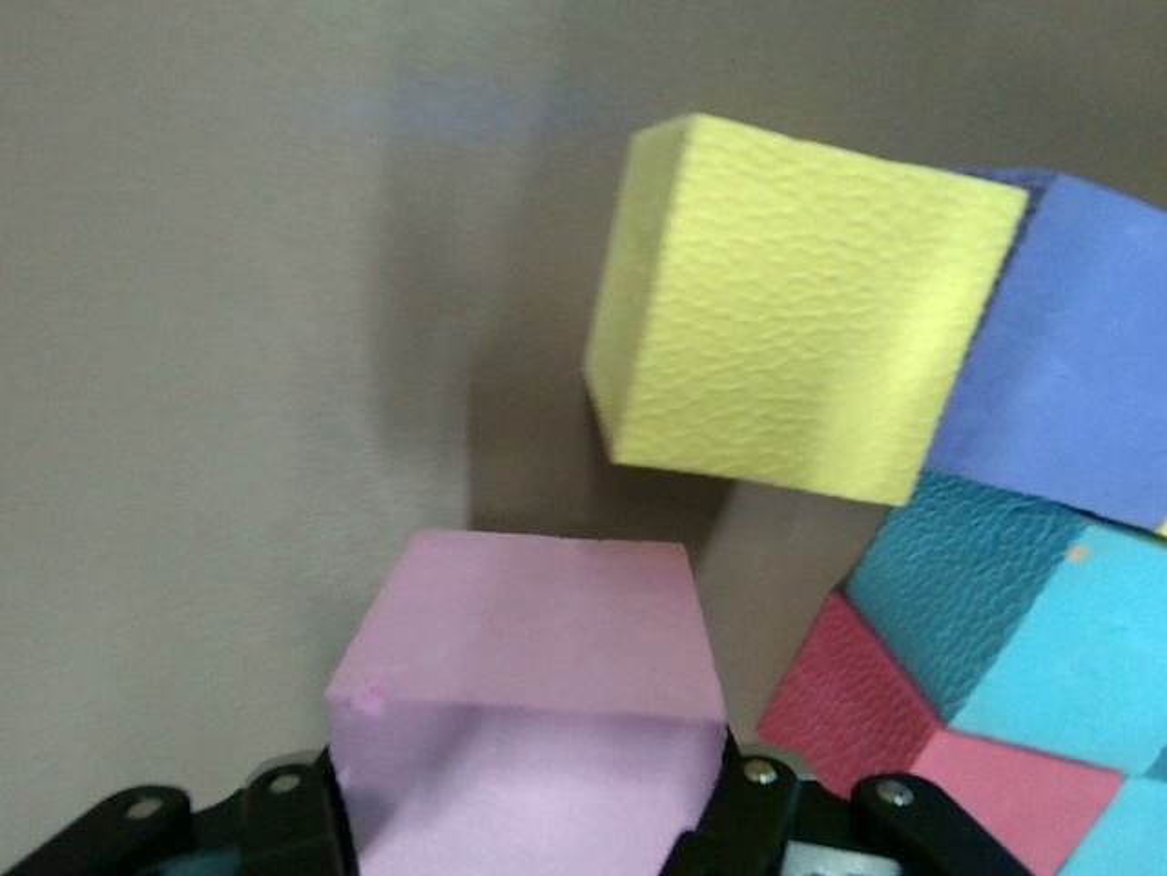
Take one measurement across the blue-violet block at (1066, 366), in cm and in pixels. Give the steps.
Real size ≈ 6.0 cm
Endpoints: (1044, 497), (1097, 185)
Size in the image = sqrt((1097 - 1044)^2 + (497 - 185)^2) = 316 px
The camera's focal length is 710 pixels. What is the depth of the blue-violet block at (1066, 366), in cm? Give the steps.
Depth = focal length * real size / size in the image = 710 * 6.0 / 316 = 13.5 cm
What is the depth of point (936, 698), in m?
0.175
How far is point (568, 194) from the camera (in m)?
0.175
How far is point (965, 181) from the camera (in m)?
0.116
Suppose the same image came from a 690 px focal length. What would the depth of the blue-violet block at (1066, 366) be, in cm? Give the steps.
Depth = focal length * real size / size in the image = 690 * 6.0 / 316 = 13.1 cm
